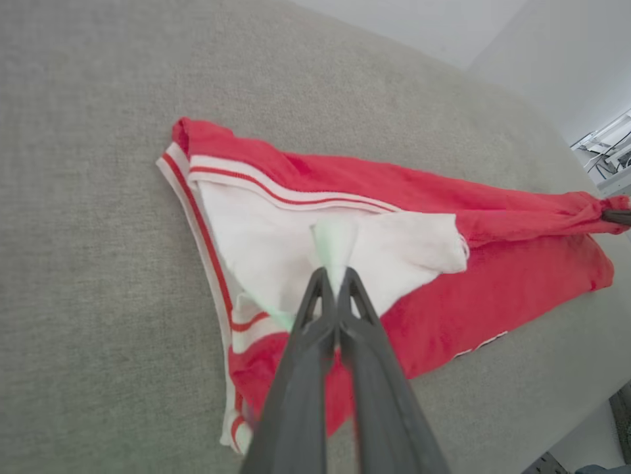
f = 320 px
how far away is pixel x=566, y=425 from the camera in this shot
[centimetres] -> 25.6 centimetres.
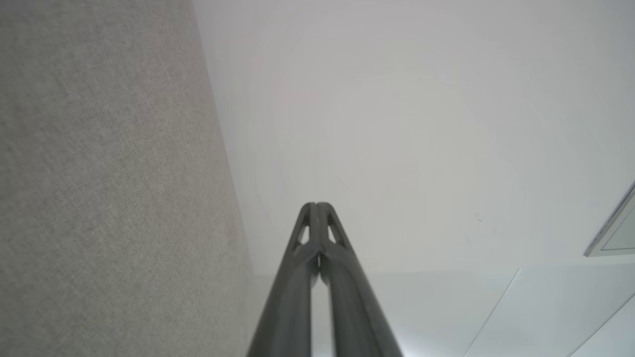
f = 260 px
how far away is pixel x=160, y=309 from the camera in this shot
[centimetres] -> 23.2 centimetres.
